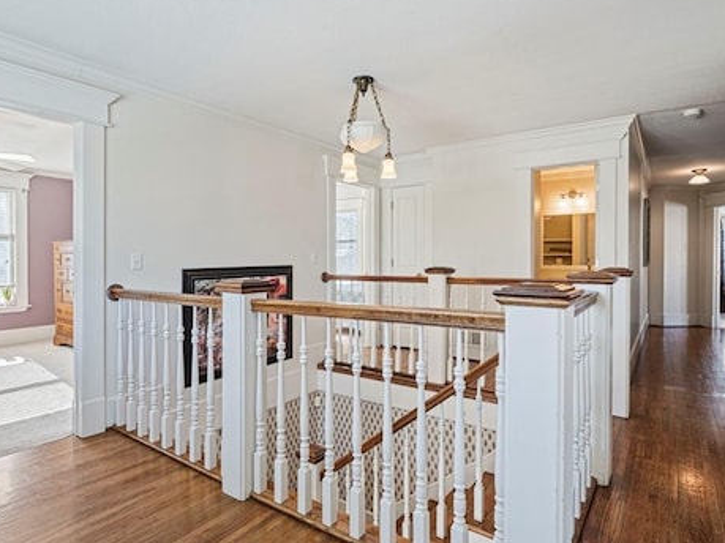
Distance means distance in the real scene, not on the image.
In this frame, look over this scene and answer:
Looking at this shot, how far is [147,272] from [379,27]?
225cm

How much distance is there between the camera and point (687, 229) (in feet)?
24.5

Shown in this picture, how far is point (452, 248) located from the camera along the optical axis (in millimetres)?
4935

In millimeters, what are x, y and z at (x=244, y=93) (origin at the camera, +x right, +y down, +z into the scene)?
(-890, -1336, 3296)

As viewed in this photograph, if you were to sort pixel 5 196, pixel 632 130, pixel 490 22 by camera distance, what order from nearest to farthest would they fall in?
pixel 490 22
pixel 632 130
pixel 5 196

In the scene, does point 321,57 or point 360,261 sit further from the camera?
point 360,261

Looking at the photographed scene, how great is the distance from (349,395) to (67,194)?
5.29 metres

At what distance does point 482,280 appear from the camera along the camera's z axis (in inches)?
157

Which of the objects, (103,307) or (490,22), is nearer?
(490,22)

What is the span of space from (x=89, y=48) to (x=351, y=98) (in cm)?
172

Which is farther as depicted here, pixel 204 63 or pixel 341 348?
pixel 341 348

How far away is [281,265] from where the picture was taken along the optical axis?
14.0 ft

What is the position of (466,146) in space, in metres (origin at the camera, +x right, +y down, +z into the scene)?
(1.12, -1.36, 4.77)

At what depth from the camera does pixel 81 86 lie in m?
2.75

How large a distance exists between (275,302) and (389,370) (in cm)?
63

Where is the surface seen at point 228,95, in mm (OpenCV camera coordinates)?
(-1018, -1336, 3325)

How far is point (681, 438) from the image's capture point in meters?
2.72

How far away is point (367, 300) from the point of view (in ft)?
18.2

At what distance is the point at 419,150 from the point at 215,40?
10.0 feet

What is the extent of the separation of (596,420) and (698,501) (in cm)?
52

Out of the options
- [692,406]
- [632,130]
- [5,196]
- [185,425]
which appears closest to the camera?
[185,425]

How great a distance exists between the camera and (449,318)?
4.76 feet

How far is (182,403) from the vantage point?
247 cm
